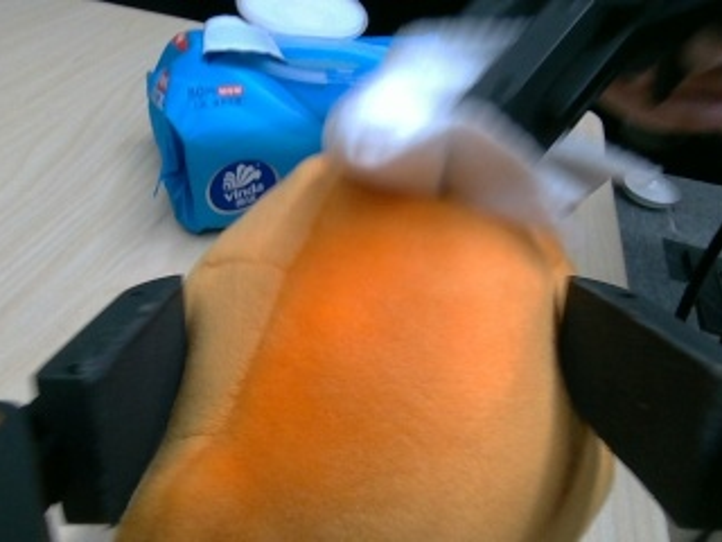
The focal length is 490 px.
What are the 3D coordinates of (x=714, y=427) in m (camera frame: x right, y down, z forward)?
(0.045, 0.020, 0.065)

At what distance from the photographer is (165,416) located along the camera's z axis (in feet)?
0.262

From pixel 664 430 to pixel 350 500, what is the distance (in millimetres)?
45

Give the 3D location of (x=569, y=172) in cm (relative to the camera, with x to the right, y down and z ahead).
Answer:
(5.2, -2.4, 12.5)

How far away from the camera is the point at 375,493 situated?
0.070 metres

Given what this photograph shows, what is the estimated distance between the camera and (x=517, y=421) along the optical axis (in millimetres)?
79

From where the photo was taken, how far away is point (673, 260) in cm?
136.7

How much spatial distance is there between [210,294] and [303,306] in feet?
0.065

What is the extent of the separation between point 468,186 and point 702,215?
69.04 inches

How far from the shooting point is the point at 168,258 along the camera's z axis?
247 mm

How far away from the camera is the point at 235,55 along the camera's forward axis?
24.7cm

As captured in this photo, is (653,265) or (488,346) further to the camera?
(653,265)

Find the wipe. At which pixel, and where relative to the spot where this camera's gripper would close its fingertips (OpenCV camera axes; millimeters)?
(438, 136), offset (11, -30, -30)

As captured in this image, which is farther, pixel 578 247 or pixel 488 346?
pixel 578 247

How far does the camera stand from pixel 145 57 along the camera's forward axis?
1.331ft

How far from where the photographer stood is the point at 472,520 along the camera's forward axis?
0.072m

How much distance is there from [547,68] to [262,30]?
0.217 meters

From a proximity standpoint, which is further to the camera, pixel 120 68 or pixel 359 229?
pixel 120 68
